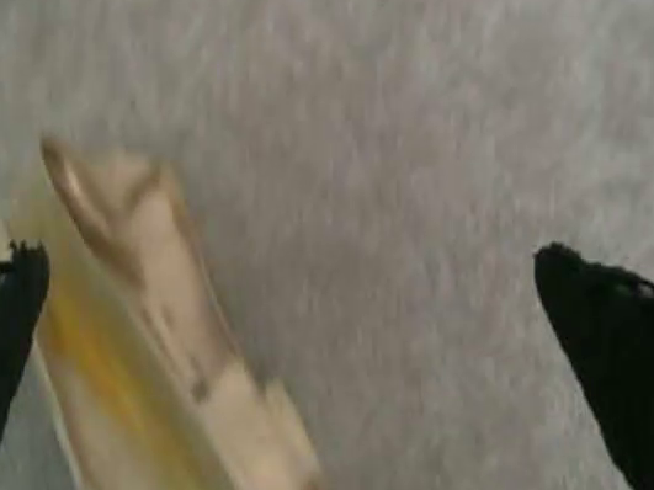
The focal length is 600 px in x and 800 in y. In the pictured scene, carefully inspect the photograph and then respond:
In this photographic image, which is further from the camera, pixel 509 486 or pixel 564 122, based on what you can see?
pixel 564 122

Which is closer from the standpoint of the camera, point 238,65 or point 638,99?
point 238,65

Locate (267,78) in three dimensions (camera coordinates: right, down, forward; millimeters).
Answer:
(-29, -60, 291)

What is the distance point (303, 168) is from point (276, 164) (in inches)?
0.51

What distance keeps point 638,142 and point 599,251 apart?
60mm

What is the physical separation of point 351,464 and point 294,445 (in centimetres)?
3.1

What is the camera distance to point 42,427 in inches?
8.82

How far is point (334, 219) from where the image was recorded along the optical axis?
284mm

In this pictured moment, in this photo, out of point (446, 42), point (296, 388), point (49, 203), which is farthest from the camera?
point (446, 42)

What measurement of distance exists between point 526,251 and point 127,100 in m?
0.201

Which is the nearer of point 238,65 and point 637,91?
point 238,65

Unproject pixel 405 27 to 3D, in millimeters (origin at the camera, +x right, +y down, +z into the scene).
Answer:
(40, -85, 324)

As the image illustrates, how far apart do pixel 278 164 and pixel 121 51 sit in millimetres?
84

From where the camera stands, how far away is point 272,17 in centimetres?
30.1

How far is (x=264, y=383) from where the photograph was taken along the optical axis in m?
0.253

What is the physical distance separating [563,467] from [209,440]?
0.556 ft

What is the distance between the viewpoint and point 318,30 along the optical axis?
0.307 m

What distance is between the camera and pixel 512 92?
0.334 metres

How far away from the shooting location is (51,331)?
20.5 cm

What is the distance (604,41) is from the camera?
36.3 centimetres

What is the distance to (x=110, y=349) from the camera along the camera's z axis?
0.209 meters

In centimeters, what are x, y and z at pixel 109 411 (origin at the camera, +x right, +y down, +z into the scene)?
(-7.9, 4.5, 20.7)

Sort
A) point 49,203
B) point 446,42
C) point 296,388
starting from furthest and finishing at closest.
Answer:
point 446,42, point 296,388, point 49,203
